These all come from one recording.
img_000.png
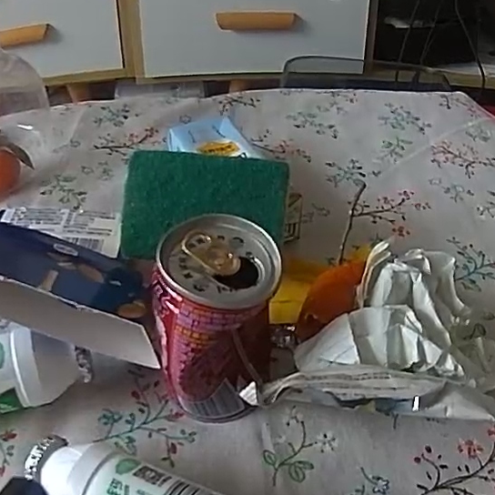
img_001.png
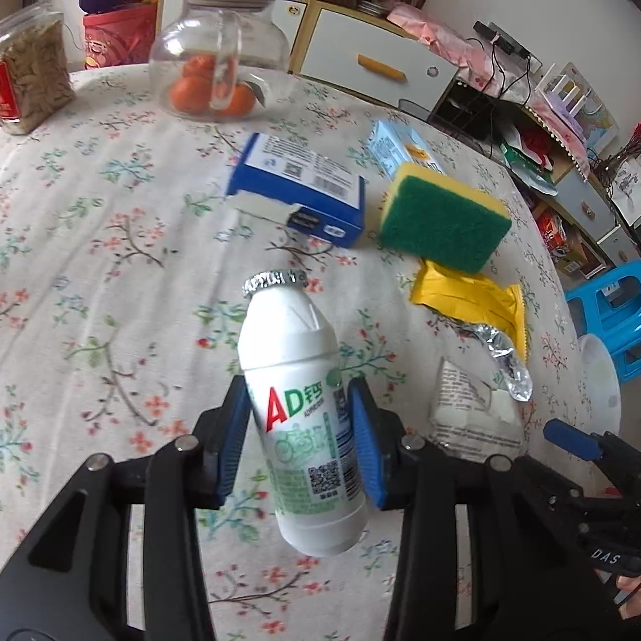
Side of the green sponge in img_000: left.
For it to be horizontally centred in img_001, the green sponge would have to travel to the left.
